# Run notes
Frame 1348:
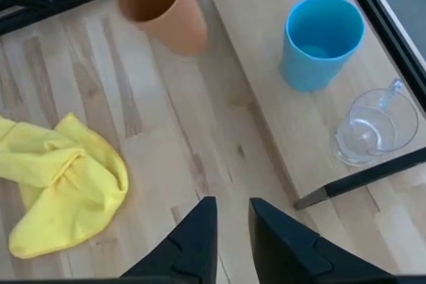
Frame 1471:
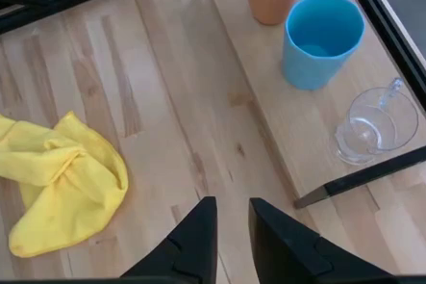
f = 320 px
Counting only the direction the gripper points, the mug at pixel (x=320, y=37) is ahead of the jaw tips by 36 centimetres.
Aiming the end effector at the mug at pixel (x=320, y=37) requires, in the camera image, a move up.
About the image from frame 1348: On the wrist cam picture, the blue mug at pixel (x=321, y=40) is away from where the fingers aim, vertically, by 5 centimetres up.
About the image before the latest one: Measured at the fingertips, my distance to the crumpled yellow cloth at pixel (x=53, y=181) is 43 centimetres.
